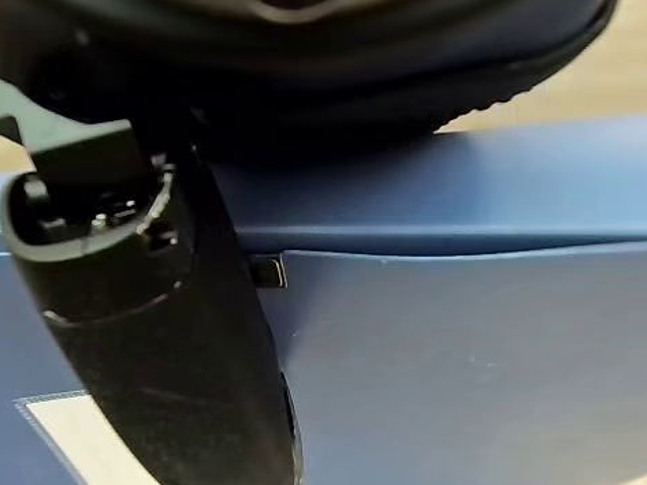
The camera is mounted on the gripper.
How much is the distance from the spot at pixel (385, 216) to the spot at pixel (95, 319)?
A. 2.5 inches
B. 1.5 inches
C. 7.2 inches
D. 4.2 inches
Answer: A. 2.5 inches
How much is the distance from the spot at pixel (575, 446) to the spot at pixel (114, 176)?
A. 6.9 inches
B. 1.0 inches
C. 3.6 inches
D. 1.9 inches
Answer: A. 6.9 inches
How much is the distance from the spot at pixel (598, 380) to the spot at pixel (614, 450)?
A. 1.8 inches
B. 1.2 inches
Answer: A. 1.8 inches
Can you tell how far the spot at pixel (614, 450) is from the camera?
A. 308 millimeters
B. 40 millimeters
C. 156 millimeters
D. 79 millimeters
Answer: C. 156 millimeters
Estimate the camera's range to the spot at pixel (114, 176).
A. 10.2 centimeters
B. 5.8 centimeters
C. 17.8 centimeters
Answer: B. 5.8 centimeters
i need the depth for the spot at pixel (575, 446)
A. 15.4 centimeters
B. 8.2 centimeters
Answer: A. 15.4 centimeters
